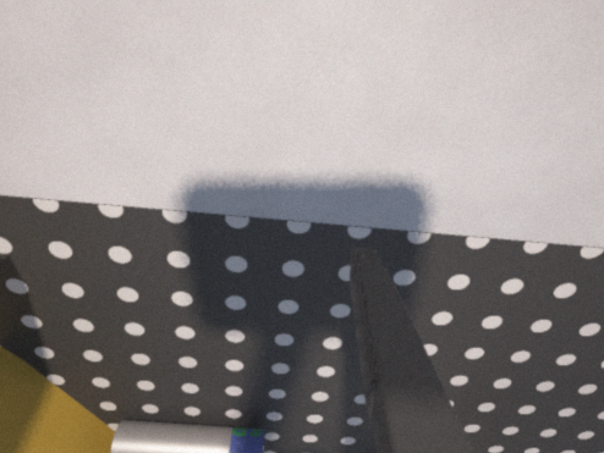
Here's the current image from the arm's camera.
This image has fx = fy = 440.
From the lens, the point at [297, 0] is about 9.5 cm away.
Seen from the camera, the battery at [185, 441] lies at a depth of 19.2 cm.
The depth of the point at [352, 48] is 10.1 cm.
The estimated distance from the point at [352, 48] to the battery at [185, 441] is 17.4 cm.
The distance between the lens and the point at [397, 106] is 11.0 cm.
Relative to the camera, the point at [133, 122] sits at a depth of 11.3 cm.
